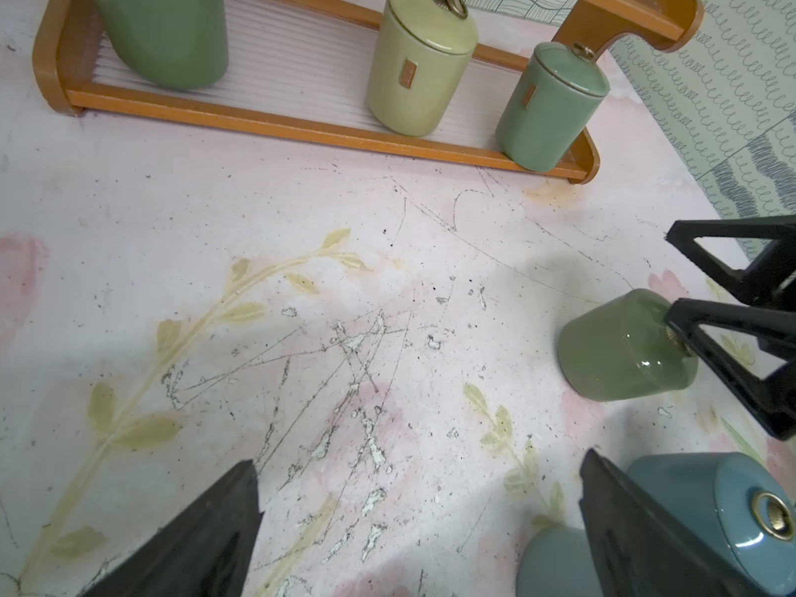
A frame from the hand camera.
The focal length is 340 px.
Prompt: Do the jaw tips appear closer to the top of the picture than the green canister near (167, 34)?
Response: No.

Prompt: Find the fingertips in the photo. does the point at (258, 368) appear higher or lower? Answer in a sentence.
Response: The point at (258, 368) is higher in the photo.

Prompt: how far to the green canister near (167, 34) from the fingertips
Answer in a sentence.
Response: The green canister near (167, 34) lies roughly 29.3 centimeters from the fingertips.

